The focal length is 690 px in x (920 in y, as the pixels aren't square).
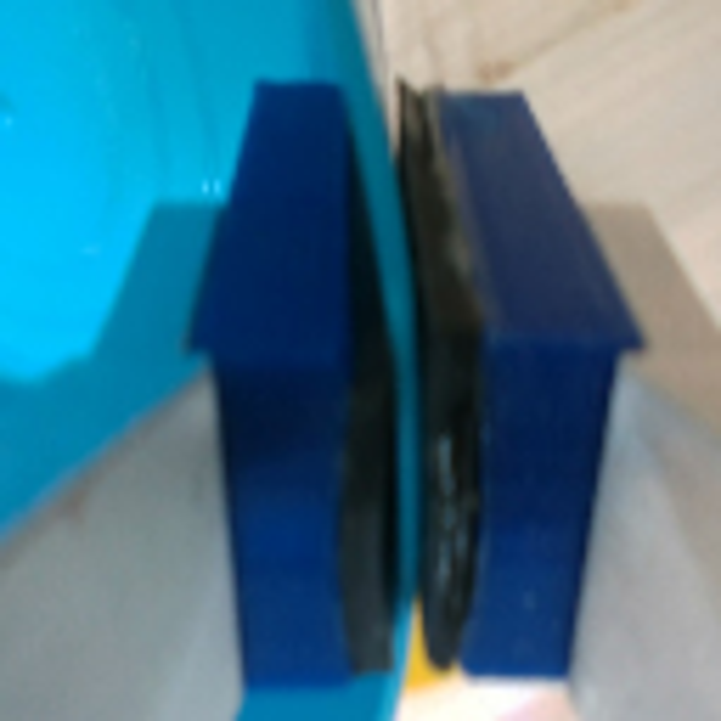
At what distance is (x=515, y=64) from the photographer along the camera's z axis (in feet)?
0.69

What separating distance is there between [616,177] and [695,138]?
2.9 cm

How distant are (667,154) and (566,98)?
0.148ft

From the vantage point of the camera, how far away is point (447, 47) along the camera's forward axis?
202 millimetres

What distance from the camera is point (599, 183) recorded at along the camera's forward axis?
23.9cm

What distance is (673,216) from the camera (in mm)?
252

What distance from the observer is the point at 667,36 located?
0.22 metres

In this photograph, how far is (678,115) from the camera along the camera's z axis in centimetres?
23.4

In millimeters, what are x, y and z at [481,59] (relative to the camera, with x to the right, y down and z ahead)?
(35, -66, 206)

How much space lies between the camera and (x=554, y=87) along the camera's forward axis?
0.22 metres

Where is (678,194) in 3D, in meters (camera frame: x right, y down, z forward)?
(0.112, -0.043, 0.248)

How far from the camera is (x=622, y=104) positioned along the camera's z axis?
0.23 m

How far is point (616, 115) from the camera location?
0.749 feet

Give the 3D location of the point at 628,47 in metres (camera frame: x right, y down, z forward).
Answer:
(0.083, -0.072, 0.218)
